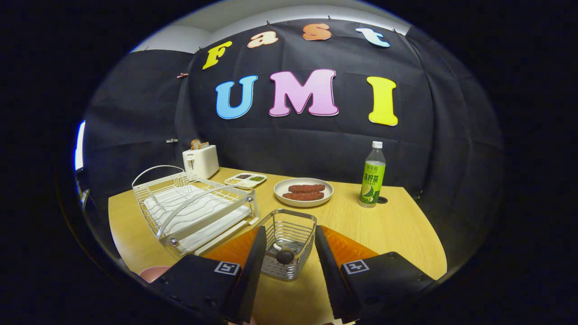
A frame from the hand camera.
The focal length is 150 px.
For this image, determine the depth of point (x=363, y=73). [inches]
20.4 in

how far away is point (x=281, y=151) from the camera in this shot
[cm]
71.3 cm

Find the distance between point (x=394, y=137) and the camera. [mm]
569 mm

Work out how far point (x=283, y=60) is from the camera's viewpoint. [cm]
58.6 cm

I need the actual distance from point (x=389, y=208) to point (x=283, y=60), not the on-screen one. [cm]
89.8 cm

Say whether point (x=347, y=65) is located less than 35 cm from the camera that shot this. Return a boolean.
false

